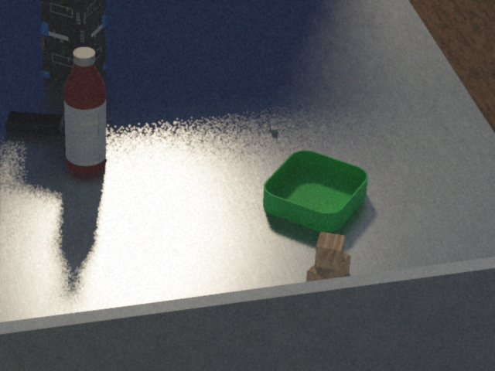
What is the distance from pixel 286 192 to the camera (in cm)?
241.4

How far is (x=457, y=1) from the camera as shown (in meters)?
4.12

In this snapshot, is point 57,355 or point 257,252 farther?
point 257,252

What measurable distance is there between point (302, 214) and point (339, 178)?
12.3 cm

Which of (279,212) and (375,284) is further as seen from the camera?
(279,212)

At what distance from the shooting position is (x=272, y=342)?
1996mm

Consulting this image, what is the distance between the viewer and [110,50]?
270.7 centimetres

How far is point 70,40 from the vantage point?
257.3 cm

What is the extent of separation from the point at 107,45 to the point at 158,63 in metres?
0.10

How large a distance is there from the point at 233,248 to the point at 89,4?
480 millimetres

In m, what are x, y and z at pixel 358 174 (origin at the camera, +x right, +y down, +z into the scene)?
(0.158, -0.016, 2.425)

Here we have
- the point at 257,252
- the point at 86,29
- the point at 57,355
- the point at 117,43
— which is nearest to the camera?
the point at 57,355

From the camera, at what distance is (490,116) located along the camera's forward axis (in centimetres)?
371.7

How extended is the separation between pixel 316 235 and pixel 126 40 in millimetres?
574

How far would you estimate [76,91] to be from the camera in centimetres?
235.7

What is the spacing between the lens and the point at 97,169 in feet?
7.99

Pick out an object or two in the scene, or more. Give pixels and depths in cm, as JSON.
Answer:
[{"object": "bottle", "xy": [85, 115], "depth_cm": 237.4}]

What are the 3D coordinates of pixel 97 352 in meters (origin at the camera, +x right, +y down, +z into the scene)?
(-0.170, 0.191, 1.937)
